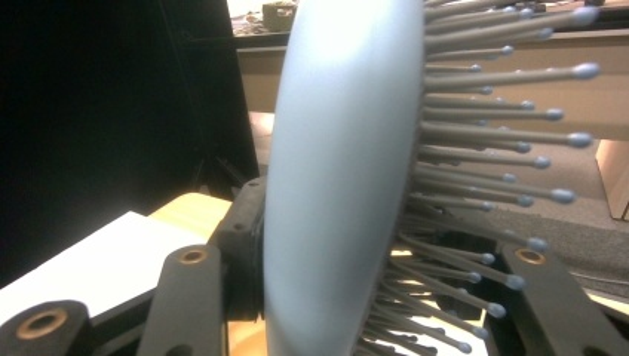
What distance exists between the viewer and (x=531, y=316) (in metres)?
0.057

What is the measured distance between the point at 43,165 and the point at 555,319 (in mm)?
1264

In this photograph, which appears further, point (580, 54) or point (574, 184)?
point (574, 184)

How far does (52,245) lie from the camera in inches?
40.52

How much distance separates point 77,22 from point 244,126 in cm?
68.6

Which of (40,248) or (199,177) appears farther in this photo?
(199,177)

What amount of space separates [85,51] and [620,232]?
1996 millimetres

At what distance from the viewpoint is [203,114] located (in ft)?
4.506

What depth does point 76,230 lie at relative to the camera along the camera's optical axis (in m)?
1.085

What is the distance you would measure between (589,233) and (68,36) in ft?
6.412

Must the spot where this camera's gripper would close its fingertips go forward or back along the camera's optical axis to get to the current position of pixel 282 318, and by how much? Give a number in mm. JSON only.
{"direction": "back", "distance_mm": 47}

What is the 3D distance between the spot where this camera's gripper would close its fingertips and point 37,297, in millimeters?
396

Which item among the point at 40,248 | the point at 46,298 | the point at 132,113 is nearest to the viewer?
the point at 46,298

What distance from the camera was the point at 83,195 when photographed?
1.089m

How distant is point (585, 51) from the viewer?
1.094 meters

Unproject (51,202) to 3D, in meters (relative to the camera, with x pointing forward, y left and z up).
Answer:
(1.007, 0.828, -0.078)

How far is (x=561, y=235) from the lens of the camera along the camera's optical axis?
1.259 m

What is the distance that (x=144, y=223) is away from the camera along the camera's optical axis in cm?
44.2

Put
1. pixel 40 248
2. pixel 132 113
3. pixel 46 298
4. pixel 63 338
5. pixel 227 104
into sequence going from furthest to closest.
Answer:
1. pixel 227 104
2. pixel 132 113
3. pixel 40 248
4. pixel 46 298
5. pixel 63 338

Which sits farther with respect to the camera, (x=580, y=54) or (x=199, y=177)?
(x=199, y=177)

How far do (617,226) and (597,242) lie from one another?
0.126 m

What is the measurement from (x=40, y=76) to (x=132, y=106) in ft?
0.916

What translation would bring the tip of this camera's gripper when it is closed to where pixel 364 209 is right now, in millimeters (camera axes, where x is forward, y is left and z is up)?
(-59, 1, 1)

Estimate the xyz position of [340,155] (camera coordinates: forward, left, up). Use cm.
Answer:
(5.2, -0.4, 0.4)

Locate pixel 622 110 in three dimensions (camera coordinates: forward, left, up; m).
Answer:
(1.114, -1.070, 0.234)

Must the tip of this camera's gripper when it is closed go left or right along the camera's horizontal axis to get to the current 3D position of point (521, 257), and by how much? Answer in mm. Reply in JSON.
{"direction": "right", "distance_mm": 37}

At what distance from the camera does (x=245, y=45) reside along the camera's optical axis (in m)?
1.108
